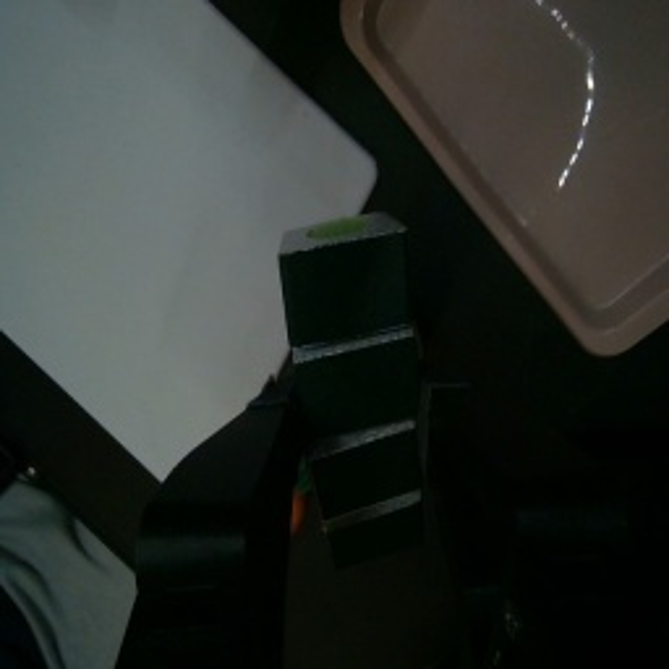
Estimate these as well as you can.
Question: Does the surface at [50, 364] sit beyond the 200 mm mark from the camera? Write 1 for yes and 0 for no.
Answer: 1

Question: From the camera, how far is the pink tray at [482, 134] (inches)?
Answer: Somewhere near 8.9 in.

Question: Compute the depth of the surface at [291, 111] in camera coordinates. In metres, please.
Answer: I'd say 0.246 m.

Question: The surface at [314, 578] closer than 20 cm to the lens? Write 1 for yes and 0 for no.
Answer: 0

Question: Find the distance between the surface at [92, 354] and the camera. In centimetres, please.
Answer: Estimated at 33.6 cm.

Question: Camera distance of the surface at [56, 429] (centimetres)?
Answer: It's 36.9 cm away.

